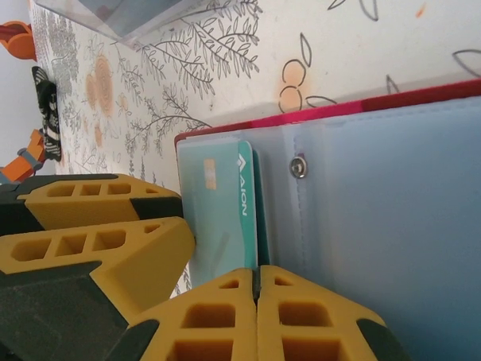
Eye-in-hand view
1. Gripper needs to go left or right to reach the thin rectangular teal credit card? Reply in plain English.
Left!
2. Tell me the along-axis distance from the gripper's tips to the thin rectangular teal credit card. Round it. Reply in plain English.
Approximately 1 inch.
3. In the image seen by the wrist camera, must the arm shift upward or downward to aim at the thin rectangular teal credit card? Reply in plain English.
The gripper should go up.
